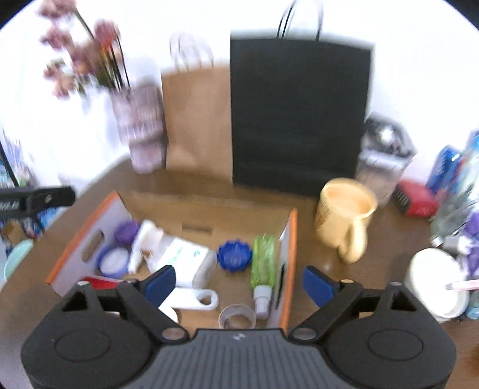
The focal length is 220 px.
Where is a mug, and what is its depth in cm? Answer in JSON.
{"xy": [344, 221], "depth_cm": 30.8}
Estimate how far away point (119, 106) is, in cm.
43.2
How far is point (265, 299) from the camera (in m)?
0.249
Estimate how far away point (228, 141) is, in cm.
46.5
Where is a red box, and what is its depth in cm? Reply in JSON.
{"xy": [416, 197], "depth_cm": 38.1}
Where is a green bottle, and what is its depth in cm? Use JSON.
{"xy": [263, 263], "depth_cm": 29.0}
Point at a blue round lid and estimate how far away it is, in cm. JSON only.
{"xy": [233, 254], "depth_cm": 32.4}
